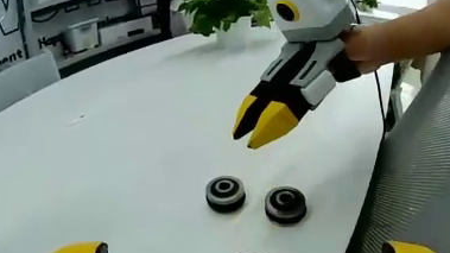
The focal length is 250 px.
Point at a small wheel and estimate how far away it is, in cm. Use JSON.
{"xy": [225, 193], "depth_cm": 25.9}
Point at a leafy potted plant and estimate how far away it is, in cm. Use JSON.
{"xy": [216, 5], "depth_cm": 82.4}
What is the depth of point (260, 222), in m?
0.245
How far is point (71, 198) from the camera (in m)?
0.274
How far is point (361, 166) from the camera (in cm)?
31.1
